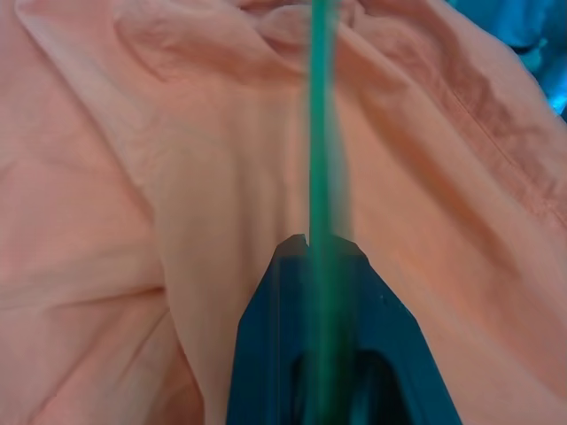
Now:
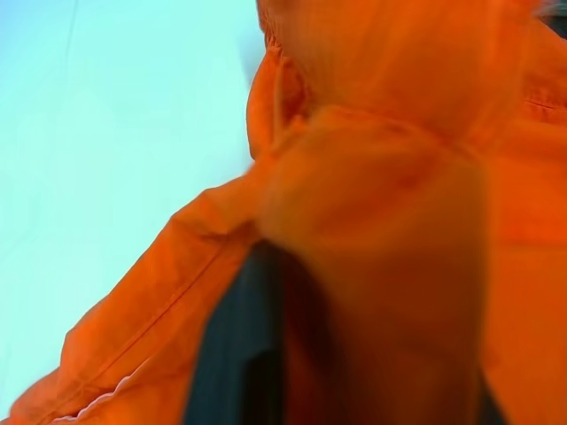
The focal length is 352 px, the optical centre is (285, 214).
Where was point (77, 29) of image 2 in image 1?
out of view
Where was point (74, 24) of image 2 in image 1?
out of view
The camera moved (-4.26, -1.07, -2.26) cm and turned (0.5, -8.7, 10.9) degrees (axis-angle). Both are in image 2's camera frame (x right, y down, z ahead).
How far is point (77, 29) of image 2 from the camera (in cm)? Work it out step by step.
In image 1: out of view, so can't triangulate
Depth: about 39.9 cm
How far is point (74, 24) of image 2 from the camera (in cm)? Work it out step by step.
In image 1: out of view, so can't triangulate
Depth: about 40.6 cm
